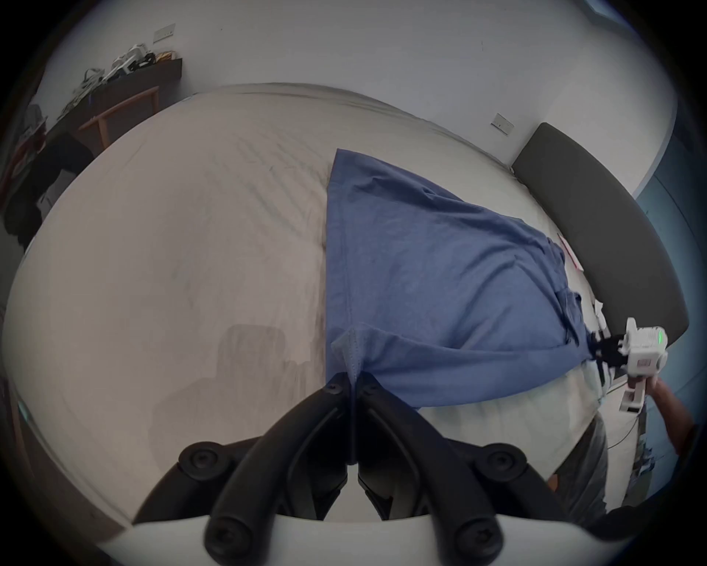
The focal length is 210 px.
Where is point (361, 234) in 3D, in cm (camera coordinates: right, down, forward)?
(0.8, -5.7, 23.7)

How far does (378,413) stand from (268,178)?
302 mm

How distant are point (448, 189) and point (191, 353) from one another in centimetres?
51.1

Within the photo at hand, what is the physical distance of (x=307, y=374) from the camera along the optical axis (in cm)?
15.1

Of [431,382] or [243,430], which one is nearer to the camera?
[243,430]

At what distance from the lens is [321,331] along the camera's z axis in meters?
0.17

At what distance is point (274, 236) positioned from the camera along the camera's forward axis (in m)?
0.21

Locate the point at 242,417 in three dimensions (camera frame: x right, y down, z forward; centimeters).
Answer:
(-8.2, 9.8, 12.0)

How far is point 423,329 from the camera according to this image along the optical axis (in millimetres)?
188

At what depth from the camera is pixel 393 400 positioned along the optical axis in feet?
0.25

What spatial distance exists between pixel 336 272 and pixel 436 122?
1.31 m

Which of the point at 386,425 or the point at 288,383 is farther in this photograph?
the point at 288,383

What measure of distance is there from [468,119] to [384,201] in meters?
1.26

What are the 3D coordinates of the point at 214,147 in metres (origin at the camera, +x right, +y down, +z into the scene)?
(-0.256, -0.250, 0.275)

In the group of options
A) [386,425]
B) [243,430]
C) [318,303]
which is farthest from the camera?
[318,303]

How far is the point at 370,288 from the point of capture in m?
0.20

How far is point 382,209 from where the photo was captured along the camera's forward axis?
27.3 centimetres

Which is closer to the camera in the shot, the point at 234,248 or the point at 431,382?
the point at 431,382

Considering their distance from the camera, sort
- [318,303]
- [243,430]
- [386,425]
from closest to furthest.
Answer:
1. [386,425]
2. [243,430]
3. [318,303]

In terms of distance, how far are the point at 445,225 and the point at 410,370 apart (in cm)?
22.2

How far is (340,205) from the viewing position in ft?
0.85

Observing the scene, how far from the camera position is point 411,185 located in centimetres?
29.3

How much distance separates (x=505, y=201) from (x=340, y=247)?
2.149 feet
